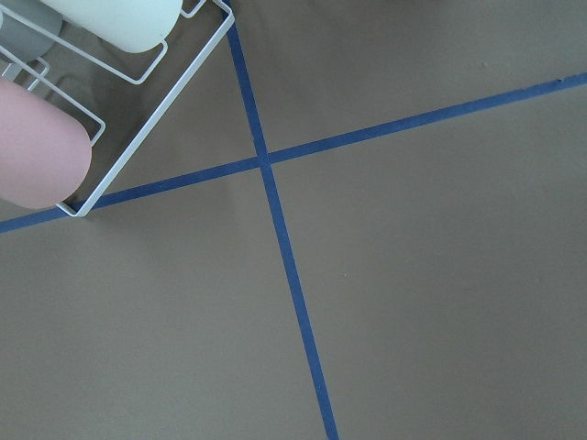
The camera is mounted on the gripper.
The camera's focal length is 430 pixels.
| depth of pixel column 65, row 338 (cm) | 38.6 |
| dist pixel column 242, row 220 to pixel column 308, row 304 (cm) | 9.5 |
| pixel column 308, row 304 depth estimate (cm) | 37.8 |
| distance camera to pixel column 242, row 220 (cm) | 38.0 |
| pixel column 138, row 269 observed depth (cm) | 38.3 |
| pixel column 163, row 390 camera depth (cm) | 38.3 |
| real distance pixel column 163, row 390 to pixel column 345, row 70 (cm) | 32.8 |
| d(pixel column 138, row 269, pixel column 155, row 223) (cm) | 4.4 |
